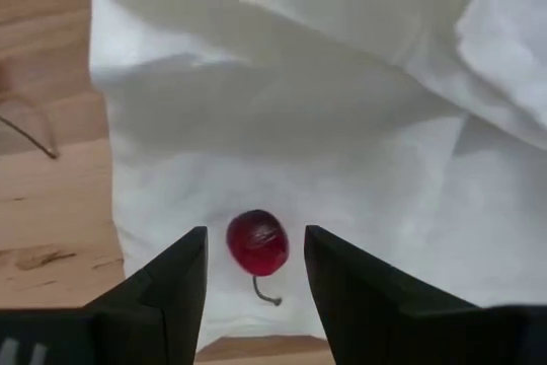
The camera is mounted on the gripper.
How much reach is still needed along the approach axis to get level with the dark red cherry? 0.006 m
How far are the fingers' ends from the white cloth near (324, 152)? 0.038 m
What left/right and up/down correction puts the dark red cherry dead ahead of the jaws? 0.001 m left, 0.005 m down
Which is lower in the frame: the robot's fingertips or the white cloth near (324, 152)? the robot's fingertips
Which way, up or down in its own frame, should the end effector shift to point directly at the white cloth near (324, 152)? up
